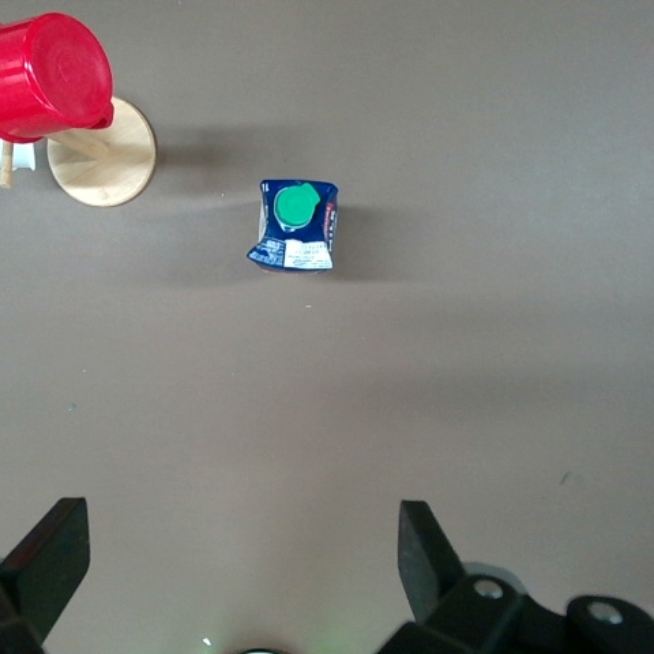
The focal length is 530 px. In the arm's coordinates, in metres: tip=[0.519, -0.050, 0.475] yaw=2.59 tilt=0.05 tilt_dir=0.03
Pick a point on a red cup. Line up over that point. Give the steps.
Red cup: at (32, 75)
Spot straight below the gripper: (286, 337)
Error right in the picture ≈ -0.138 m
Error up in the picture ≈ 0.198 m
Picture right, in the arm's axes = (cos(yaw), sin(yaw)) = (cos(2.59), sin(2.59)) = (-0.852, 0.524)
Picture up, in the arm's axes = (-sin(yaw), cos(yaw)) = (-0.524, -0.852)
Move = error right * picture right + error up * picture up = -0.138 * (-0.852, 0.524) + 0.198 * (-0.524, -0.852) = (0.014, -0.241) m
Goal = tip + move = (0.519, -0.050) + (0.014, -0.241) = (0.533, -0.291) m
Distance to move = sqrt(0.014^2 + (-0.241)^2) = 0.241 m
Lined up before moving (within 0.02 m)? 0.241 >= 0.02, so no
